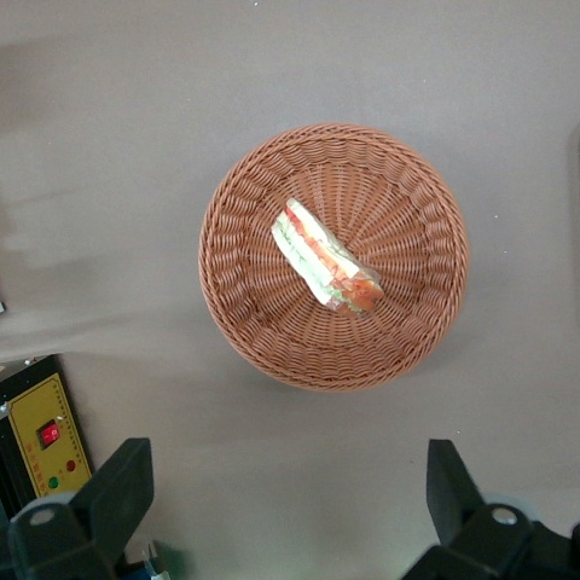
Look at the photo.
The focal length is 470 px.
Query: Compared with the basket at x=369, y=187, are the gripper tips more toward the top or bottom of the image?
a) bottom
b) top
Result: a)
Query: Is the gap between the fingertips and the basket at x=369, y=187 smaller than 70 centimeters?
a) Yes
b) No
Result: a)
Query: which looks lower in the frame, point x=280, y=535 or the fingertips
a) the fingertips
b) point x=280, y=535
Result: b)
